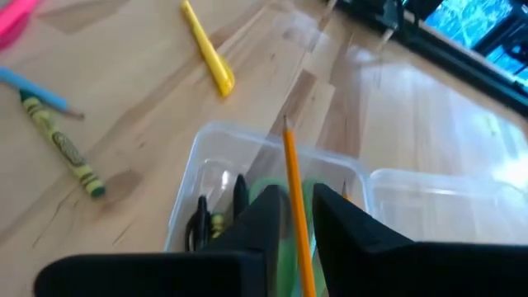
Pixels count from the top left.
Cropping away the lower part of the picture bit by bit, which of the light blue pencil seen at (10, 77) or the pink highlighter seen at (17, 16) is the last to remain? The pink highlighter
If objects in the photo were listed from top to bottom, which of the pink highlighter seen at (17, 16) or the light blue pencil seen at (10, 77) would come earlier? The pink highlighter
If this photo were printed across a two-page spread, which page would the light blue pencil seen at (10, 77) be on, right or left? Left
